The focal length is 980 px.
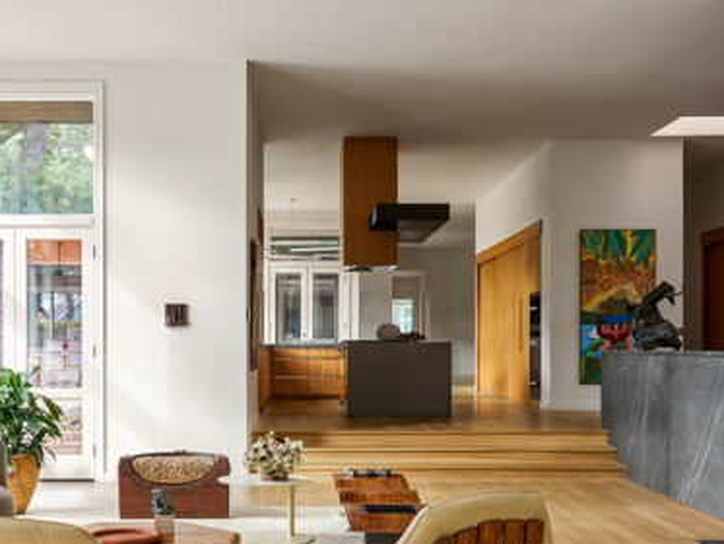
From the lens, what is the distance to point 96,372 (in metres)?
8.08

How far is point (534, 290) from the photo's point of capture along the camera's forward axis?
40.1 ft

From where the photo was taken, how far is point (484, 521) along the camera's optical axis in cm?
315

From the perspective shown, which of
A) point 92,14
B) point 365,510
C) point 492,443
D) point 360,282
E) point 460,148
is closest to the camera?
point 365,510

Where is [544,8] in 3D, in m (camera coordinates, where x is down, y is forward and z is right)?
(-1.83, 7.19, 1.27)

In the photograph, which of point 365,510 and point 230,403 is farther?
point 230,403

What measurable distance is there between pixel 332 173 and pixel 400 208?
330 cm

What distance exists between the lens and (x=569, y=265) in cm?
1148

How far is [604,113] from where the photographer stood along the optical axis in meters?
10.4

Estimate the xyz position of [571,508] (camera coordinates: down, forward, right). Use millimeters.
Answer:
(1692, 7002, 1497)

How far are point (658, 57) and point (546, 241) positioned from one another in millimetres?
3487

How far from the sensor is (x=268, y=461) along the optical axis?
5605mm

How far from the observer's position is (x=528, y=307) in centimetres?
1250

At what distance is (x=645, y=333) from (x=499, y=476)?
1.74m

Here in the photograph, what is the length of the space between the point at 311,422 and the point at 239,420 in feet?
6.28

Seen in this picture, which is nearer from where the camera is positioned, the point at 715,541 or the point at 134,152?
the point at 715,541

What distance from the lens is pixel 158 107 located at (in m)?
8.26

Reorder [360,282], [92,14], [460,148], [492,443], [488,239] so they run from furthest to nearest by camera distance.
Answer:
[360,282] → [488,239] → [460,148] → [492,443] → [92,14]

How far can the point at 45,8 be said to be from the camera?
7035mm

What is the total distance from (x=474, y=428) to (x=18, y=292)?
14.3ft

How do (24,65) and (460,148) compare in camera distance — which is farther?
(460,148)

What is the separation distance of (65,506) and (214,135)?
3.28 m

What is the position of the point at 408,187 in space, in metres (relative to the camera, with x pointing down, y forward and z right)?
(-1.24, 14.97, 0.68)
